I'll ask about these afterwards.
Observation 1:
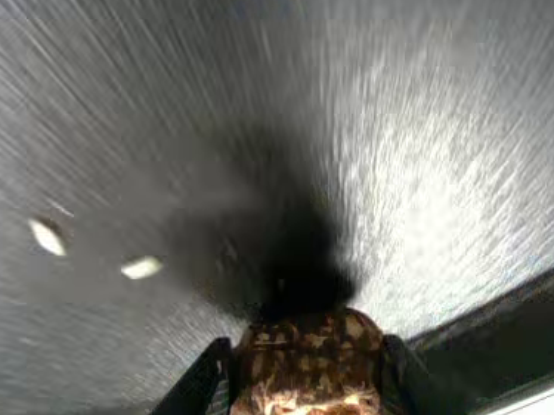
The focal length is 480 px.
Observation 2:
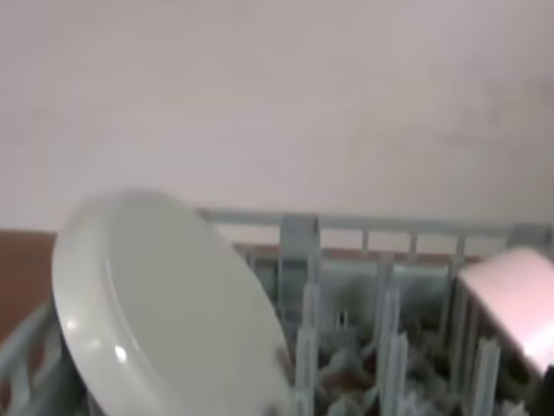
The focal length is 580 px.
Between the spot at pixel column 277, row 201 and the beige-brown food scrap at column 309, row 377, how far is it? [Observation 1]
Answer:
31 mm
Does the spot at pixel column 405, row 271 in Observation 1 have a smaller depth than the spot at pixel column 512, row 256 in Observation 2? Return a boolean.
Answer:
True
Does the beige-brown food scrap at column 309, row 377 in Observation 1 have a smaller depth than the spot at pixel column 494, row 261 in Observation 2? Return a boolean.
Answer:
True
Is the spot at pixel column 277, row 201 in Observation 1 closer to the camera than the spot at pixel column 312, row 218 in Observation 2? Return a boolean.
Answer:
True
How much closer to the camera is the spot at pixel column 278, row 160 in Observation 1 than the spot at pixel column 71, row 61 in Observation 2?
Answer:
535 mm
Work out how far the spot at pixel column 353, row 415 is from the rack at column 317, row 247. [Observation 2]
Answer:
140 mm
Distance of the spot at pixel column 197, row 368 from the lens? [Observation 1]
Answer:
80 mm
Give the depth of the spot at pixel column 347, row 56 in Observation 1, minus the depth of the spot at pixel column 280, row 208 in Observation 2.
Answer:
-587 mm
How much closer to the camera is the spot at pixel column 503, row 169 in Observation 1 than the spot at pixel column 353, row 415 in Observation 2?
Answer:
311 mm
